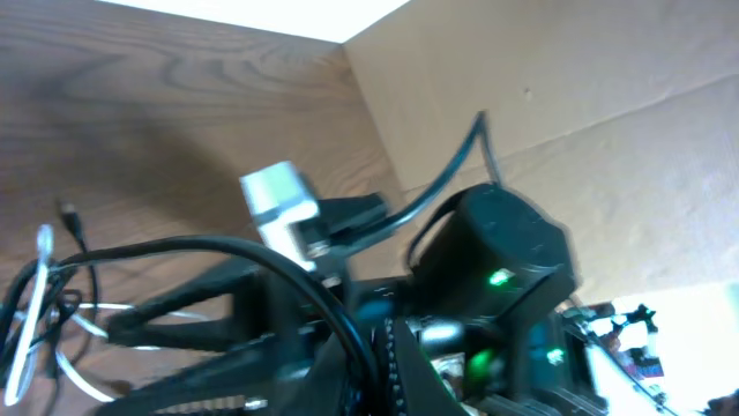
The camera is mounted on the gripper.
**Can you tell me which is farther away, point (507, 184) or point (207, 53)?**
point (507, 184)

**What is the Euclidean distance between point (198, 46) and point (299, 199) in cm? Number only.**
48.5

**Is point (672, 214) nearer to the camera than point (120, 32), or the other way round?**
point (120, 32)

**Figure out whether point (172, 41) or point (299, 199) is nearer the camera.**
point (299, 199)

